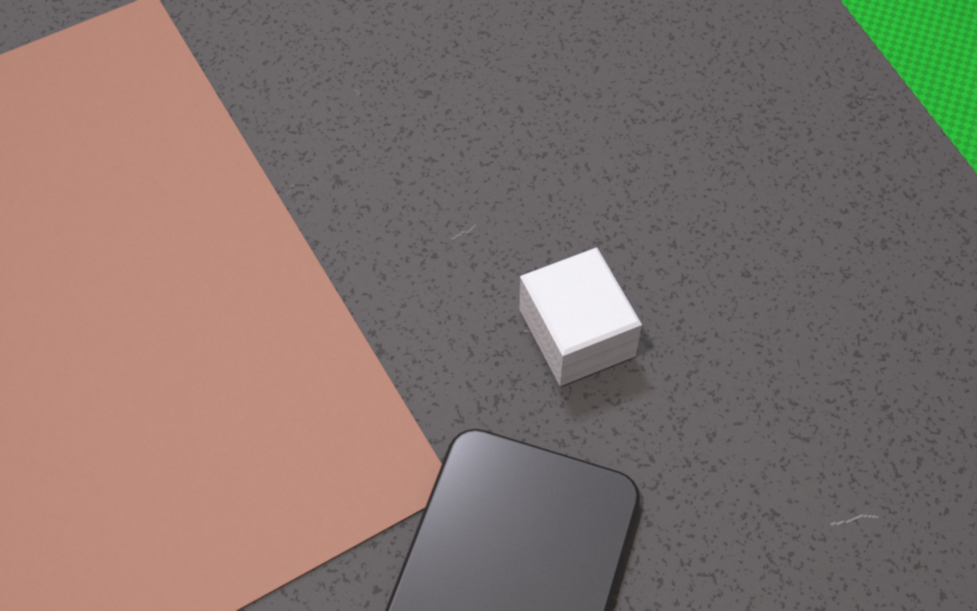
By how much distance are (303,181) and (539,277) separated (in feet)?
0.387

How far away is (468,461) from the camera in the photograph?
416 millimetres

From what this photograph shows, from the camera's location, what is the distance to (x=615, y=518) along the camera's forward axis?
1.328ft

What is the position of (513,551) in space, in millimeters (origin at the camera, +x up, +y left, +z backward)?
(-83, -8, -399)

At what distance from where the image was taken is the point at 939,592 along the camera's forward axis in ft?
1.309

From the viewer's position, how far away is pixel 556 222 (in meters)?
0.478

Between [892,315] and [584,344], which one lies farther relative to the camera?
[892,315]

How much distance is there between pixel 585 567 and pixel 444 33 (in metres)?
0.255

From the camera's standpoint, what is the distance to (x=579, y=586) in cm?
39.3

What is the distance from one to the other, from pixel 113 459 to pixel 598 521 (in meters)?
0.174

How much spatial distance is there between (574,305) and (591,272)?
1.6 cm

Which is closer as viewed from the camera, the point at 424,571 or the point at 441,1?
the point at 424,571

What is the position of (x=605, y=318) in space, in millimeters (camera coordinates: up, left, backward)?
(-5, -42, -425)

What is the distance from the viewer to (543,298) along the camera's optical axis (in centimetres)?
42.9

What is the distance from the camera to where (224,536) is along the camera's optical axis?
1.345 feet

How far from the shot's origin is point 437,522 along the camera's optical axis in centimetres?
40.5
